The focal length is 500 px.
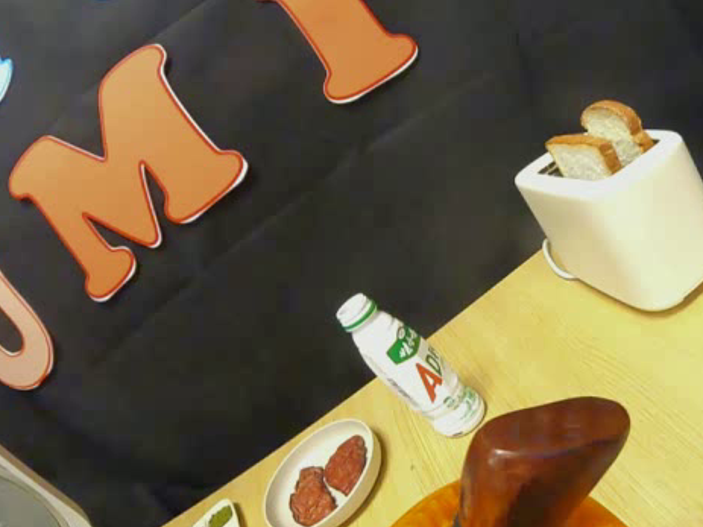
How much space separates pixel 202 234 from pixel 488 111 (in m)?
0.50

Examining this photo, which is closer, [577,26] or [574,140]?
[574,140]

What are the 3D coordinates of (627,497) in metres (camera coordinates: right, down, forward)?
(0.181, 0.194, 0.267)

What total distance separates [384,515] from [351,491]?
6.6 centimetres

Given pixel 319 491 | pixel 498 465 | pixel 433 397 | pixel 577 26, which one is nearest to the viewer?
pixel 498 465

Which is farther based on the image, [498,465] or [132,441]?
[132,441]

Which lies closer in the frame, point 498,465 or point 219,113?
point 498,465

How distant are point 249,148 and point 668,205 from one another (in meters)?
0.59

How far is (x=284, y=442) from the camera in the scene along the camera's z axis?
2.847 feet

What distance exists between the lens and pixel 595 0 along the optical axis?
64.0 cm

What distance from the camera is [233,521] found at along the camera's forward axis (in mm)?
633

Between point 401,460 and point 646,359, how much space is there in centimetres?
30.2

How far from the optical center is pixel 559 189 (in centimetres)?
41.8

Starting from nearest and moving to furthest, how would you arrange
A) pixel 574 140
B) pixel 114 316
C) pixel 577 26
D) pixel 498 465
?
pixel 498 465 → pixel 574 140 → pixel 577 26 → pixel 114 316

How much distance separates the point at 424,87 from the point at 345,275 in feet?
1.16

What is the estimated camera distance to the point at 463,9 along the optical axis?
0.66 m

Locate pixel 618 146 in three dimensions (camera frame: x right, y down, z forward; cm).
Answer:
(23.8, -12.5, 38.4)

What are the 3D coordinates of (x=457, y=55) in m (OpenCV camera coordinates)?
(0.145, -0.367, 0.681)

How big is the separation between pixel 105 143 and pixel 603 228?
2.440ft

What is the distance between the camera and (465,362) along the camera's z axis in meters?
0.61

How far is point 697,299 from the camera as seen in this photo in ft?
1.24

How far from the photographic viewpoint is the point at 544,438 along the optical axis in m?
0.09

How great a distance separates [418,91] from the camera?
0.70 metres
